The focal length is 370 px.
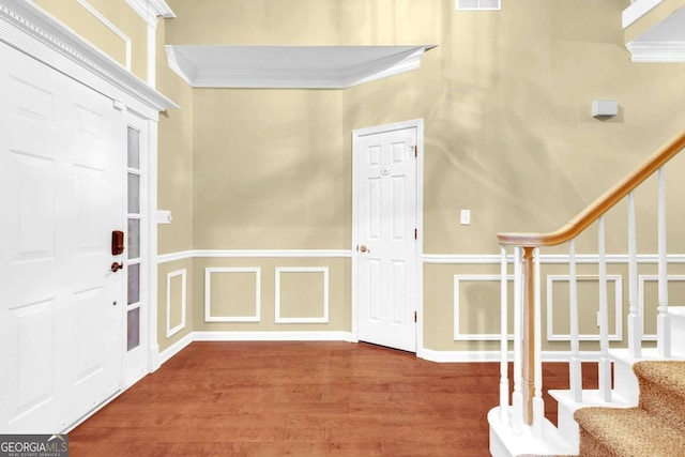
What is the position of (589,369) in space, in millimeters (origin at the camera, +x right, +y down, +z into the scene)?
(2017, 1155, 3000)

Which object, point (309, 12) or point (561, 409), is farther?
point (309, 12)

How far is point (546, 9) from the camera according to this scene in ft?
10.5

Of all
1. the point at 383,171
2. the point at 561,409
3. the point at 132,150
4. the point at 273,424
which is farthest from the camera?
the point at 383,171

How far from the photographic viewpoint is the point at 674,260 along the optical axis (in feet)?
10.5

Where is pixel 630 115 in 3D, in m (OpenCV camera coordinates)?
(2.52, -0.99, 3.21)

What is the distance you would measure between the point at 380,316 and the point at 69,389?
2.42 metres

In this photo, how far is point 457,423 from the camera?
86.0 inches

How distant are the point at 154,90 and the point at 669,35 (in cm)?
424

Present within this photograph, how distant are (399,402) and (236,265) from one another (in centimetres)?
213

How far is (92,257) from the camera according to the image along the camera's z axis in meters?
2.29

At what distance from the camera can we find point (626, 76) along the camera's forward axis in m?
3.22

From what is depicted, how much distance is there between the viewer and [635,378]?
60.9 inches

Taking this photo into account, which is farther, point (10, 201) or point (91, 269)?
point (91, 269)

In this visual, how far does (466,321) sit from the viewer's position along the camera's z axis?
3211mm

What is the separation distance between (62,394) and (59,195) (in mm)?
1111

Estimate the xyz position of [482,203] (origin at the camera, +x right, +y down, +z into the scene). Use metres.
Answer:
(1.21, -0.21, 3.19)

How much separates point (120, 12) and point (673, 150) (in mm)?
3374

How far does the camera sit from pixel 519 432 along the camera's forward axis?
166 cm

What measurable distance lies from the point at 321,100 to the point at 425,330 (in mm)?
2473

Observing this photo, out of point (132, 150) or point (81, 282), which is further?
point (132, 150)

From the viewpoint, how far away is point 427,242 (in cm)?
328

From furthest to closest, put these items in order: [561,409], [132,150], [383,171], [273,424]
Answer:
[383,171], [132,150], [273,424], [561,409]
